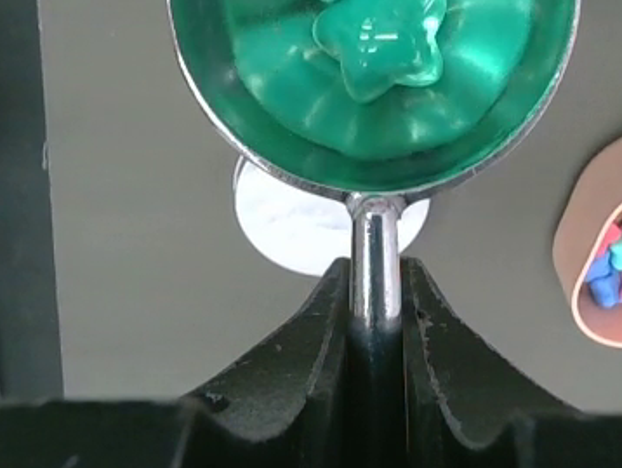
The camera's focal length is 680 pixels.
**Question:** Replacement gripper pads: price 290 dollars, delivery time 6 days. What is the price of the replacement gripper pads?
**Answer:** The replacement gripper pads cost 290 dollars.

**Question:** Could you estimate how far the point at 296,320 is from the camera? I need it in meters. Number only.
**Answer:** 0.108

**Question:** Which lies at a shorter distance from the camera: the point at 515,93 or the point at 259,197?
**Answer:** point at 515,93

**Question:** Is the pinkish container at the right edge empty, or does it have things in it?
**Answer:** It has things in it

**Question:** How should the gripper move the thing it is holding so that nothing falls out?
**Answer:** Keep it level and move slowly

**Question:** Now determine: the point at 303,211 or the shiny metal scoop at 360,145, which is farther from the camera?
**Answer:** point at 303,211

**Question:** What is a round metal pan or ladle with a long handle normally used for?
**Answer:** It is normally used for holding, scooping or heating food or liquid.

